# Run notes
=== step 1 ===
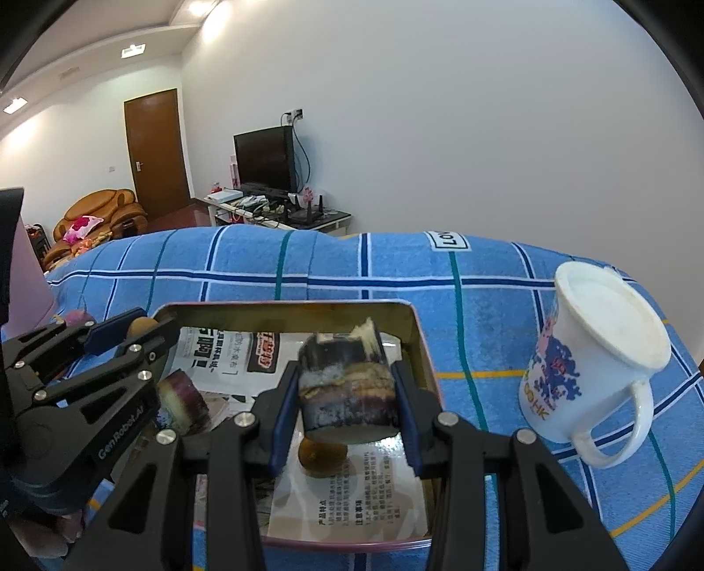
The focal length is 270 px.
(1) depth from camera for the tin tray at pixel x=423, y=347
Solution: 14.9 cm
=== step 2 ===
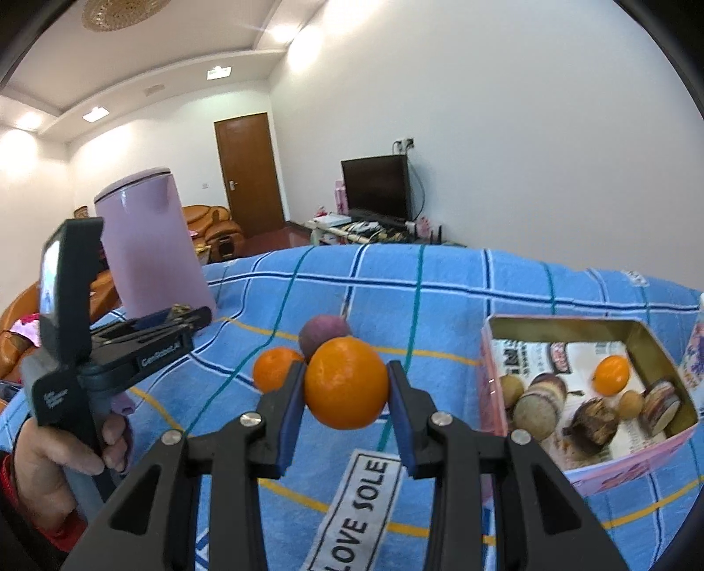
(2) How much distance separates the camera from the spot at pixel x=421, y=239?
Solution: 148.3 cm
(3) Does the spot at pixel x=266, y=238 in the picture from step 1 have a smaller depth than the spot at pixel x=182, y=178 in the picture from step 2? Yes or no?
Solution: Yes
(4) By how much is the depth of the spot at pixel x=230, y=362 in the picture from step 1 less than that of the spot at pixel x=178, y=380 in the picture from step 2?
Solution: 4.3 cm
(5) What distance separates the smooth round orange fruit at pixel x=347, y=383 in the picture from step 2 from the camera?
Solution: 9.8 cm
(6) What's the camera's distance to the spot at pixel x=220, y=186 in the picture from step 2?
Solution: 368.7 cm
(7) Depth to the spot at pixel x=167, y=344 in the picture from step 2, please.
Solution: 14.0 cm
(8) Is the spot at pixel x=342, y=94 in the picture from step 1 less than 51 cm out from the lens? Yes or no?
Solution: No
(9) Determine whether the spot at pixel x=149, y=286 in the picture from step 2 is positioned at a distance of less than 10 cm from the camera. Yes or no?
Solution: No
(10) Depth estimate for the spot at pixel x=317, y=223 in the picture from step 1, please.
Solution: 139.5 cm
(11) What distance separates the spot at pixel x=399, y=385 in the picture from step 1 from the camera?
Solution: 9.5 cm
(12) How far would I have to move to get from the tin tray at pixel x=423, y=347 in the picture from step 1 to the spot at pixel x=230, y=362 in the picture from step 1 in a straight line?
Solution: 14.3 cm
